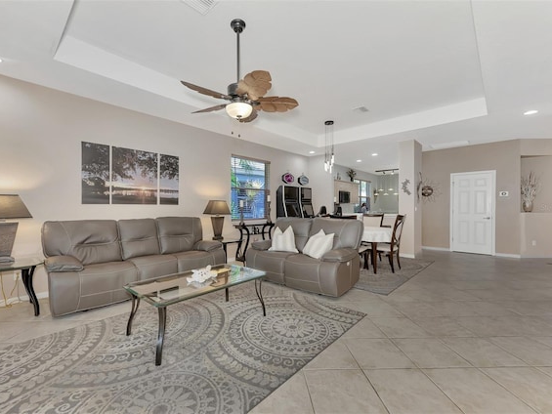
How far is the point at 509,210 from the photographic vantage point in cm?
625

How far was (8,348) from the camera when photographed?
80.2 inches

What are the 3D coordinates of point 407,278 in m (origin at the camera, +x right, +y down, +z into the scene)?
(2.10, 1.15, 4.23)

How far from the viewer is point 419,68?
3362mm

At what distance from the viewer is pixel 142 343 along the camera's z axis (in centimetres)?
217

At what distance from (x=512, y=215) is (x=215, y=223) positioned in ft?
22.1

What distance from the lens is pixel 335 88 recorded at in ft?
12.7

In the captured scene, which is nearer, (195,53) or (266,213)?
(195,53)

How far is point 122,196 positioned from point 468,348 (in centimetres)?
456

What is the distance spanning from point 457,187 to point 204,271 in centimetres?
695

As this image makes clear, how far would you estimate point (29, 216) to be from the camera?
8.95 feet

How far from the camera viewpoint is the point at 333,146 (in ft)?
20.8

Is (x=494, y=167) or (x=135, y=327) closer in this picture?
(x=135, y=327)

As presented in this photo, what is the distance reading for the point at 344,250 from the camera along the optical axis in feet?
11.5

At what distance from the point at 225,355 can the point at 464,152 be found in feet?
24.5

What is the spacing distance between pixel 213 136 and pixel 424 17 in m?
3.86

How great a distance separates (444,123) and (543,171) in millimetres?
3635

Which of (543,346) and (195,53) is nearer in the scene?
(543,346)

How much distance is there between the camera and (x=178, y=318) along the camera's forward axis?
8.71ft

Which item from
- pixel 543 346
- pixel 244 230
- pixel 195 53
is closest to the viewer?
pixel 543 346

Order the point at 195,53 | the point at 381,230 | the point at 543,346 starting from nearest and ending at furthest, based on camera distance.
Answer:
the point at 543,346 < the point at 195,53 < the point at 381,230

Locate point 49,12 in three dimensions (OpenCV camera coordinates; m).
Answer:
(-1.86, -1.60, 2.00)

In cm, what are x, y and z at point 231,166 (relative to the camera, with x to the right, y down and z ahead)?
(-101, -89, 561)
